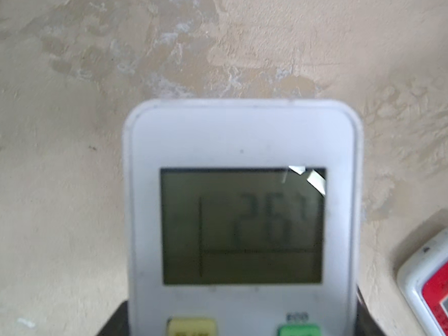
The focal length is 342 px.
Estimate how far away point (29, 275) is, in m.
0.186
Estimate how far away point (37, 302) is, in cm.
18.6
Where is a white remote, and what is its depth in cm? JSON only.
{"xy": [241, 232], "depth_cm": 7.8}
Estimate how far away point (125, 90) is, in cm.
20.0
